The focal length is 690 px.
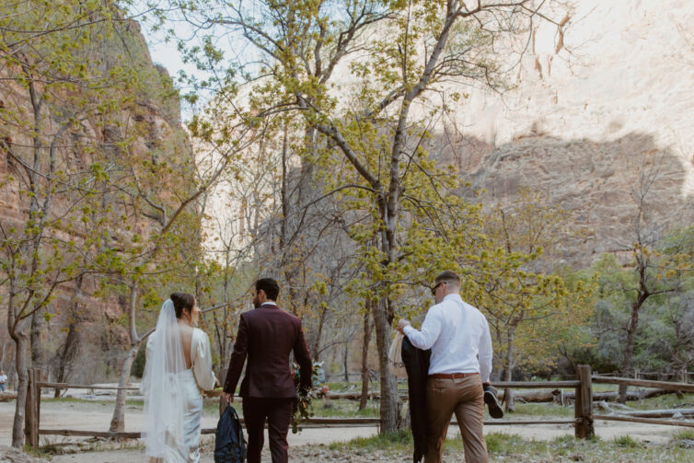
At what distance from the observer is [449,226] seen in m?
10.8

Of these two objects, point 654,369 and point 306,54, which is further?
point 654,369

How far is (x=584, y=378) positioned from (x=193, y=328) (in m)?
7.34

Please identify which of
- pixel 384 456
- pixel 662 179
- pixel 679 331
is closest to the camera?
pixel 384 456

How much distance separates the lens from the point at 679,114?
2788 inches

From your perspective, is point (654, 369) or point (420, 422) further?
point (654, 369)

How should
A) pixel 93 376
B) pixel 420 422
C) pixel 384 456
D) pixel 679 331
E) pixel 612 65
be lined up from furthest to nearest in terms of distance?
pixel 612 65 > pixel 93 376 > pixel 679 331 > pixel 384 456 > pixel 420 422

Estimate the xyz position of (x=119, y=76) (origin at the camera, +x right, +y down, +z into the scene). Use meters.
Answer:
(-3.13, -2.12, 9.47)

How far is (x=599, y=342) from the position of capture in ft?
118

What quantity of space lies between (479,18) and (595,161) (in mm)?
66278

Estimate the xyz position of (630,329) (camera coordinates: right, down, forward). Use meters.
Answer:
(10.84, 3.79, 26.93)

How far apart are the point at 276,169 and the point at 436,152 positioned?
5604mm

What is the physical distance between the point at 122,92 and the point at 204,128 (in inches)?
159

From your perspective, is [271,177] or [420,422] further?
[271,177]

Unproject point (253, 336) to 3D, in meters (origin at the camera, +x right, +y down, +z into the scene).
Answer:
(-0.74, 0.83, 5.44)

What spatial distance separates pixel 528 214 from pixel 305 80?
16.3 meters

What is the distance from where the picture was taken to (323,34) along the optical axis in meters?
10.7

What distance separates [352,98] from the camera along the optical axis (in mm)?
13214

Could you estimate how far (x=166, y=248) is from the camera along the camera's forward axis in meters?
10.0

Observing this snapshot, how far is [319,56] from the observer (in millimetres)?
11655

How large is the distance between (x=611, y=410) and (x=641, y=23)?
2857 inches

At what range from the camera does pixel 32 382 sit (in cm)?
1008

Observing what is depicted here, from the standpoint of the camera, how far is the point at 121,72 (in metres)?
9.04
